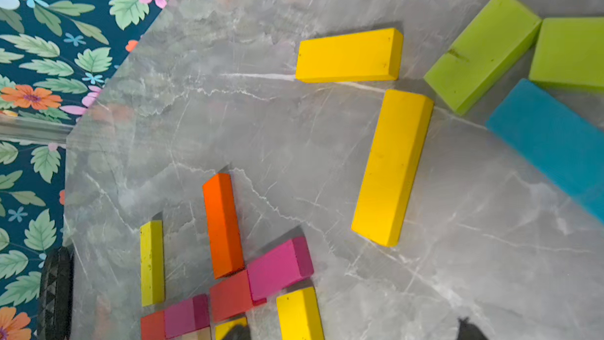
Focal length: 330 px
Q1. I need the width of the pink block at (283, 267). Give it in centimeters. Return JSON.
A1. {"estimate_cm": 2.9}

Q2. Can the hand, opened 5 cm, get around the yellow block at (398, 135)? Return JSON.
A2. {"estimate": true}

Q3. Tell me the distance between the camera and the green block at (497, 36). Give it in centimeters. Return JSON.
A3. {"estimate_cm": 18.0}

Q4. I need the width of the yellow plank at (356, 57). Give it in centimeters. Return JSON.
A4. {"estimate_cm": 3.3}

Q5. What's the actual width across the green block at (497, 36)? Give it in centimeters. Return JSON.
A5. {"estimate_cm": 3.2}

